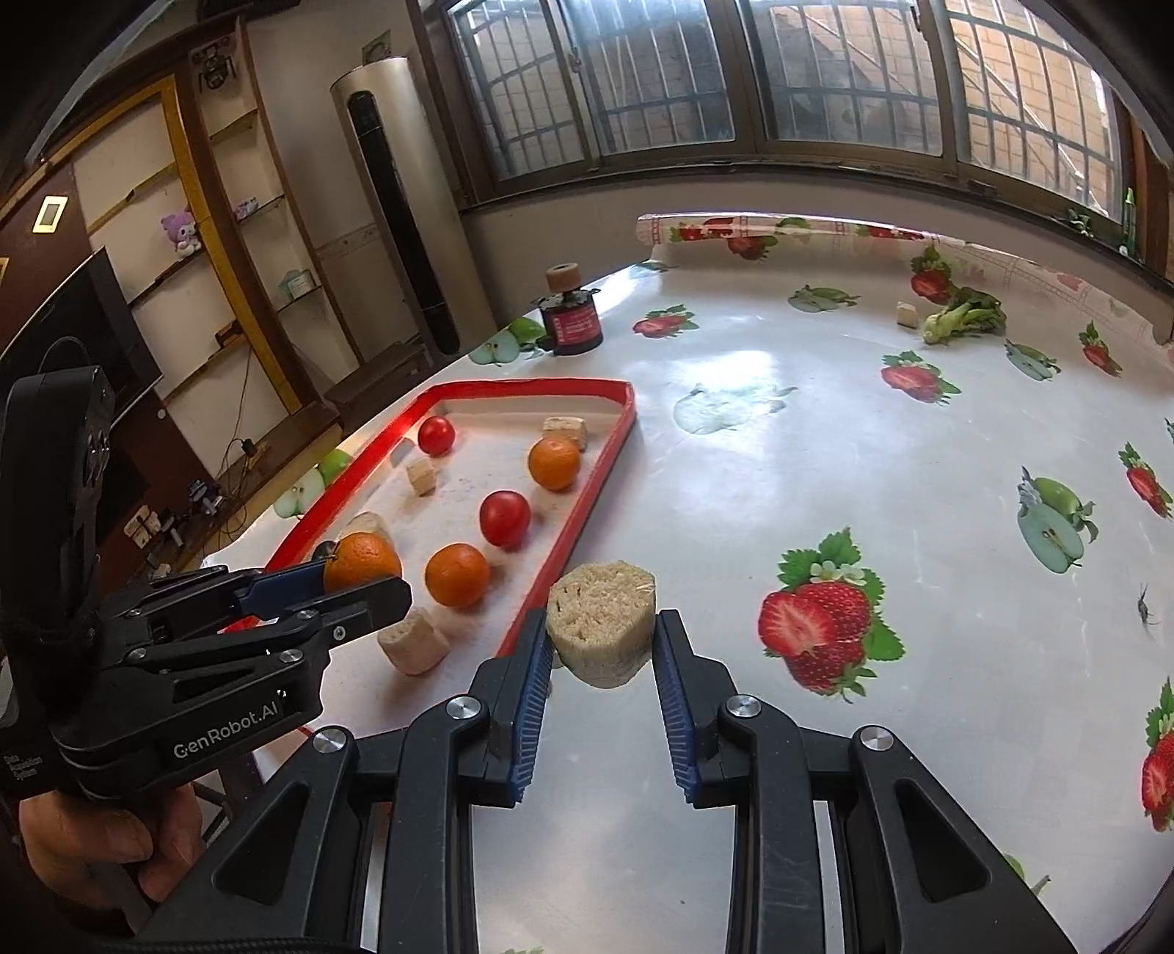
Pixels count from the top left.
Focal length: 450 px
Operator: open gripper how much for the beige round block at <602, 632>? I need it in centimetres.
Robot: 2.7 cm
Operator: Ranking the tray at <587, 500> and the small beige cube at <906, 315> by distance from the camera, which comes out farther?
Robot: the small beige cube
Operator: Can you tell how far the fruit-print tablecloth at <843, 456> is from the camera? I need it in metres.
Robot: 0.264 m
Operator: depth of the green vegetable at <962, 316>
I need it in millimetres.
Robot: 330 mm
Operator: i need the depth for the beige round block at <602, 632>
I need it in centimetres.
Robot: 10.6 cm
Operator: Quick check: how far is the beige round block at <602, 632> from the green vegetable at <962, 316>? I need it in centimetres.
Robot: 50.0 cm
